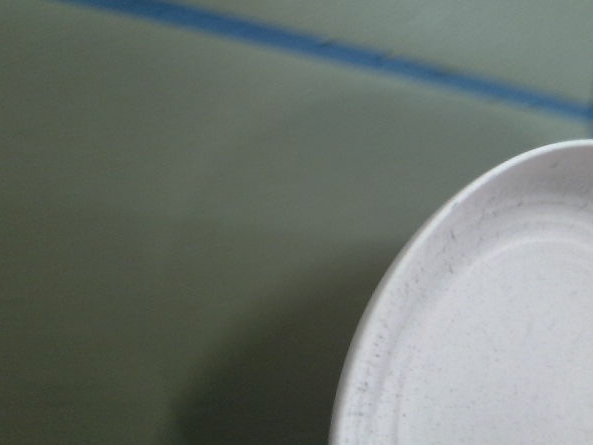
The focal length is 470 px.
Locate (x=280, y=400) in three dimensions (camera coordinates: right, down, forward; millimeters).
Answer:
(-8, 94, 244)

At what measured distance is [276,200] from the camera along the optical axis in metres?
0.241

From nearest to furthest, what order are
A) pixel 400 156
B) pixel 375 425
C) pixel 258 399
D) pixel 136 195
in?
pixel 375 425 < pixel 136 195 < pixel 258 399 < pixel 400 156

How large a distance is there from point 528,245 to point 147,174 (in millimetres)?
175

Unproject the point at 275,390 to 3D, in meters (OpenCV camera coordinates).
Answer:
(-0.011, 0.088, 0.243)

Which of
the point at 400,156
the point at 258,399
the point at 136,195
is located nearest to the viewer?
the point at 136,195

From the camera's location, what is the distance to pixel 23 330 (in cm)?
20.1

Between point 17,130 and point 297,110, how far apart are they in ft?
0.424

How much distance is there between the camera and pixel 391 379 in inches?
6.79

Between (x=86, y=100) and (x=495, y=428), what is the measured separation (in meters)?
0.225

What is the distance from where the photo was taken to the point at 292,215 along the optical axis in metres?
0.245

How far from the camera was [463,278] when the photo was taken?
0.616 ft

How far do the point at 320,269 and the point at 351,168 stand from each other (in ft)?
0.191

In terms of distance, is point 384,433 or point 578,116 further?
point 578,116

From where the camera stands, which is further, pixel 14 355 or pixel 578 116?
pixel 578 116

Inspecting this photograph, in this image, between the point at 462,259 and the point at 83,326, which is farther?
the point at 83,326

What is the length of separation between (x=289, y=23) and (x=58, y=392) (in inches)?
8.22

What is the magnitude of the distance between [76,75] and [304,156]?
113mm

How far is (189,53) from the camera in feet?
0.733

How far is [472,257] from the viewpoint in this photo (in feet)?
0.618

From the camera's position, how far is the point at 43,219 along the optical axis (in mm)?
202

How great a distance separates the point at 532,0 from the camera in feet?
0.981

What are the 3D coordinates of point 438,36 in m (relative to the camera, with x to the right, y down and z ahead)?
(0.084, -0.110, 0.275)
